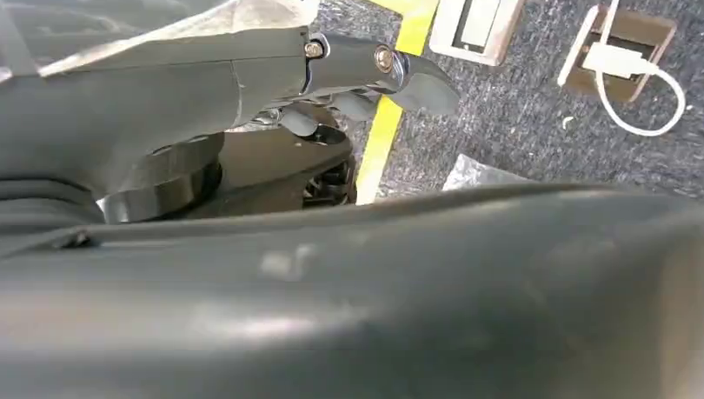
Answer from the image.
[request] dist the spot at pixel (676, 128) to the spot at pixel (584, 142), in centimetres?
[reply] 12.3 cm
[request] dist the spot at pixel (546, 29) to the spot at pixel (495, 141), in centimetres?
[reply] 16.6 cm
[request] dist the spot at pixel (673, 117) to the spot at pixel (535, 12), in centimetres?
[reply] 25.5 cm
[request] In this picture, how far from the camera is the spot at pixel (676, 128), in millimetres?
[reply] 535 mm
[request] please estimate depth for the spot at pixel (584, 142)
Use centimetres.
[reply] 56.5 cm
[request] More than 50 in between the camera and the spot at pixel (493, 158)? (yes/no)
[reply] No
